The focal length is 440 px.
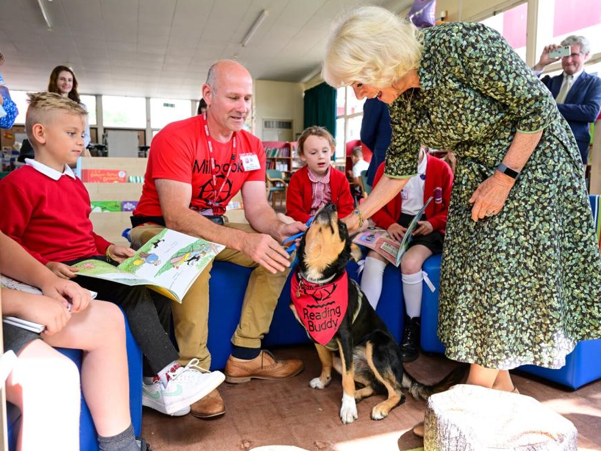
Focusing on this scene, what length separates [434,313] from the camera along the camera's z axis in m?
2.19

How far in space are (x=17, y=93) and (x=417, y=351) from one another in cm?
1542

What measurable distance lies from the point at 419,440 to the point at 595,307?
28.3 inches

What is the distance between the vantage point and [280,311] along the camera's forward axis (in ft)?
7.32

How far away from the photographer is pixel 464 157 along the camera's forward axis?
144 centimetres

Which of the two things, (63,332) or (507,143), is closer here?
(63,332)

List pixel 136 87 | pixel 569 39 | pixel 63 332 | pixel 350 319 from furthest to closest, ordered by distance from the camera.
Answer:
pixel 136 87 → pixel 569 39 → pixel 350 319 → pixel 63 332

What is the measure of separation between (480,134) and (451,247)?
39 centimetres

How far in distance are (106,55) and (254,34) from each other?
367cm

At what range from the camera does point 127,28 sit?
8.20 m

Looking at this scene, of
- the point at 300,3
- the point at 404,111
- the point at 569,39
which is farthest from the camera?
the point at 300,3

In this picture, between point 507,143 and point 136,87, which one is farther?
point 136,87

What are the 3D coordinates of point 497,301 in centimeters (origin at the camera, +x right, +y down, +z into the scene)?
(60, 23, 134)

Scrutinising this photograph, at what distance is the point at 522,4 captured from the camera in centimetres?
570

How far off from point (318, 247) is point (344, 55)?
0.71 m

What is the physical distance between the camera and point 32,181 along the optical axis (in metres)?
1.39

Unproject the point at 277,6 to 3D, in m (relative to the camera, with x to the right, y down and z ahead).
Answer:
(-0.39, -3.71, 7.42)

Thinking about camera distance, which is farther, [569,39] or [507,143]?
[569,39]

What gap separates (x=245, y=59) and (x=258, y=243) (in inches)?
395

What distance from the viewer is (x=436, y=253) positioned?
7.72 feet

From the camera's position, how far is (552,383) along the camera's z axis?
1.93 meters

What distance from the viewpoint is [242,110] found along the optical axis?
1959 mm

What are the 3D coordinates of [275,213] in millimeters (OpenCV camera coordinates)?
(-124, -59, 2175)
